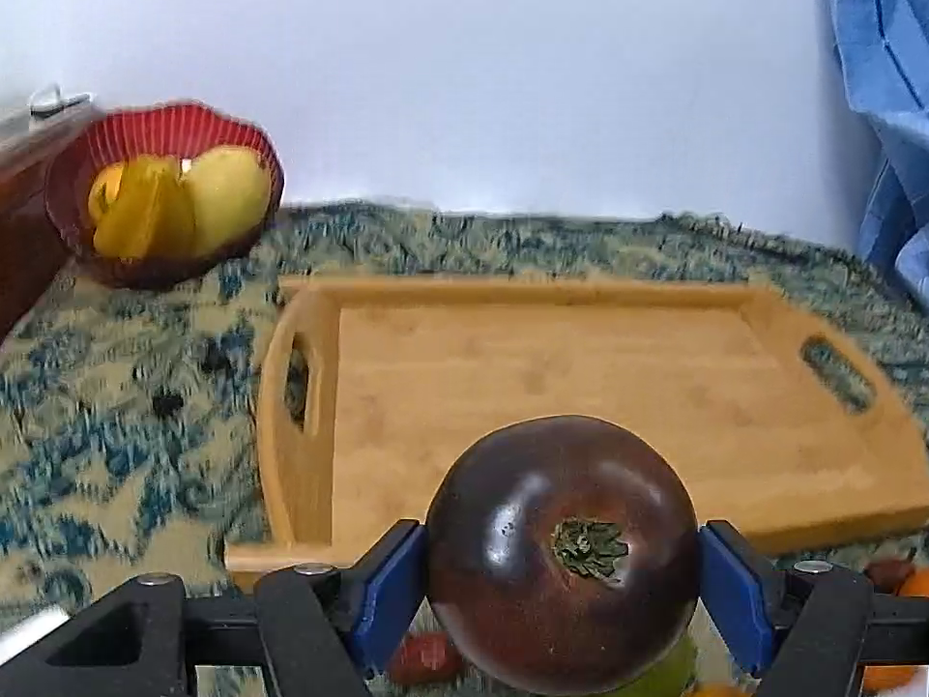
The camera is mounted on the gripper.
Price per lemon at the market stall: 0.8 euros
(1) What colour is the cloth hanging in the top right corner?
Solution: Blue
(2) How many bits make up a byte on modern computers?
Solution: Eight
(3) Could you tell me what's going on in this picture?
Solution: A gripper holds a dark, round tomato in front of a wooden tray on a patterned cloth, with a bowl of fruit behind to the left.
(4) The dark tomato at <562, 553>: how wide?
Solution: around 52 mm
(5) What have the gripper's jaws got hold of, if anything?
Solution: A dark tomato
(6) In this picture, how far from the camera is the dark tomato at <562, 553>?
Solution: around 128 mm
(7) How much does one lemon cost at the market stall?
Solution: 0.8 euros
